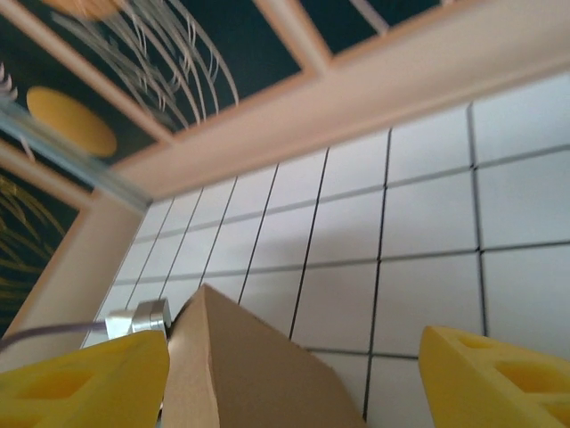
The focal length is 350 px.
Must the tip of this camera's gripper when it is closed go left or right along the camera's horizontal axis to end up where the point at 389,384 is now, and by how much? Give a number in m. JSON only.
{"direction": "right", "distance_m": 0.091}

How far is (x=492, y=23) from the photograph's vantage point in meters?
0.370

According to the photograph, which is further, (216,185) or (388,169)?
(216,185)

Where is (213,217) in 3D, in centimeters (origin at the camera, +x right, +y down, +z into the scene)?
(-13.0, -0.1, 64.2)

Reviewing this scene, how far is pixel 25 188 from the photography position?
715 mm

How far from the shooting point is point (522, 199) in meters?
0.326

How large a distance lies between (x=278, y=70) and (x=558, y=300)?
0.408m

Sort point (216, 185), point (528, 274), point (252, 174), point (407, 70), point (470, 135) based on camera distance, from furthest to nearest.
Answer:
point (216, 185)
point (252, 174)
point (407, 70)
point (470, 135)
point (528, 274)

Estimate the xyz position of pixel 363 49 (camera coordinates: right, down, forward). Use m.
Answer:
(0.097, -0.206, 0.430)

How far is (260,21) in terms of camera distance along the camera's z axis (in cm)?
43.2

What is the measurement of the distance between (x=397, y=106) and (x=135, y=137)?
0.498 metres

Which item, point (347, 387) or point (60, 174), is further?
point (60, 174)

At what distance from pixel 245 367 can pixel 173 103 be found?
1.632 ft

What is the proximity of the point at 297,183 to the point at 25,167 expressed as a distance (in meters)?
0.584

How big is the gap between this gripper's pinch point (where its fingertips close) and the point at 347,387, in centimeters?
27.6

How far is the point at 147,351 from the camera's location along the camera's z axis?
0.082 m

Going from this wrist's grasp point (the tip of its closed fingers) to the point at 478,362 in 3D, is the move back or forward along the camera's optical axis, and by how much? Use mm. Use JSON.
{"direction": "back", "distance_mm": 24}

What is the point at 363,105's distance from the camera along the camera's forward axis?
0.498m

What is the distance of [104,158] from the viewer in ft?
2.577

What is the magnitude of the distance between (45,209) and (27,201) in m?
0.037

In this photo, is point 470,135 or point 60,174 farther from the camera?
point 60,174

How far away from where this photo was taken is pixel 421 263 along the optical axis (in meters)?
0.353

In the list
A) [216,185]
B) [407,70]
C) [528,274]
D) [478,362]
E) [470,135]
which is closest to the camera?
[478,362]

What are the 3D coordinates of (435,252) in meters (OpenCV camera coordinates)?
(0.150, 0.035, 0.351)

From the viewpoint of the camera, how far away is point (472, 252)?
1.078 feet

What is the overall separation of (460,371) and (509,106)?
41.1cm

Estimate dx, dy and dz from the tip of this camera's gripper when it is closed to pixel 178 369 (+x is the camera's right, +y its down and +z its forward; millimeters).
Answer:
(-67, 59, 122)
